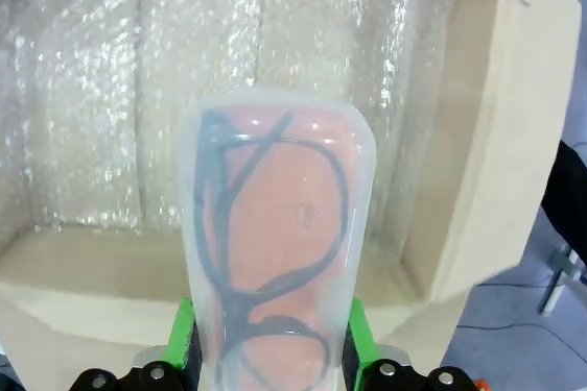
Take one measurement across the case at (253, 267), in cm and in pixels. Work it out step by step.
True span ≈ 5.8 cm
Edges: (186, 259), (356, 280)
Span in the image = √((356 − 186)² + (280 − 259)²) = 171 px
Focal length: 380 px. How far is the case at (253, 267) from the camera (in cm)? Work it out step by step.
Depth = focal length × true span ÷ span in the image = 380 × 5.8 ÷ 171 = 12.9 cm
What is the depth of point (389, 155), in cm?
29.4
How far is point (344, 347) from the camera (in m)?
0.14
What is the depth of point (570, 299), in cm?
158.8
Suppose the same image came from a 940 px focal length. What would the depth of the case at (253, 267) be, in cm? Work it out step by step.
Depth = focal length × true span ÷ span in the image = 940 × 5.8 ÷ 171 = 31.9 cm
